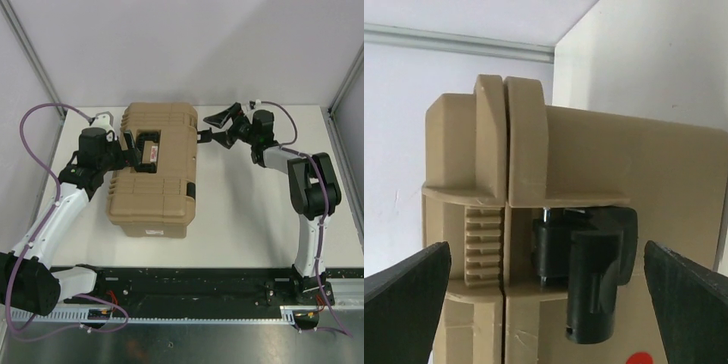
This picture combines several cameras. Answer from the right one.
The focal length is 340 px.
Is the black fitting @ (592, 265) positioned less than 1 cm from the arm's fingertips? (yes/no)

No.

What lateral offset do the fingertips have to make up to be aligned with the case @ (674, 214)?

Best guess: 8.8 cm to the right.

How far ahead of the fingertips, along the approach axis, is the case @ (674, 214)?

I'd say 6.2 cm.

